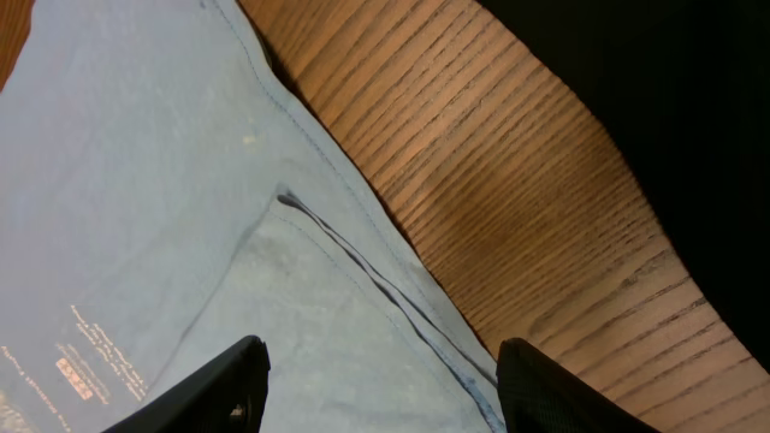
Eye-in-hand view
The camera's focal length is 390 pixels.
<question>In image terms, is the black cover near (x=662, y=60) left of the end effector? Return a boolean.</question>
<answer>False</answer>
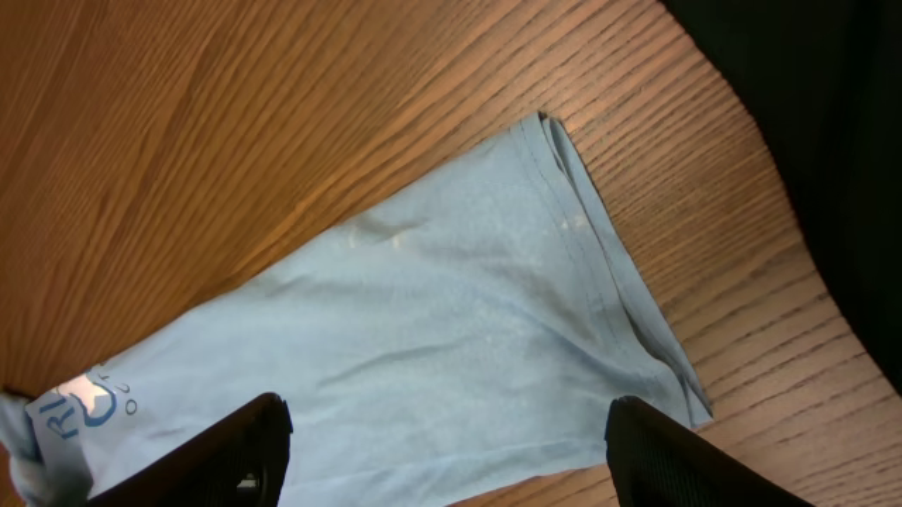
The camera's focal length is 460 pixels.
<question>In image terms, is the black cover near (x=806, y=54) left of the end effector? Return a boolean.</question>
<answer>False</answer>
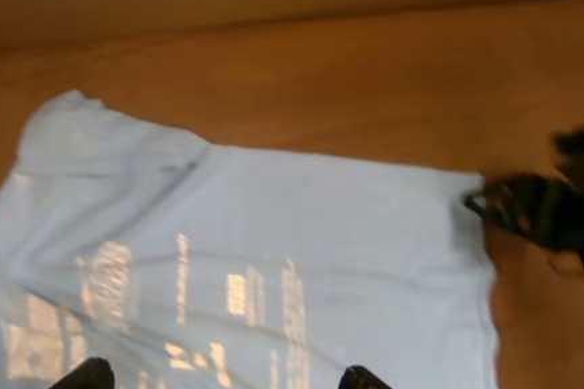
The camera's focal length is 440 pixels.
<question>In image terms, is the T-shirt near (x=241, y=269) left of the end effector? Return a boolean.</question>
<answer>False</answer>
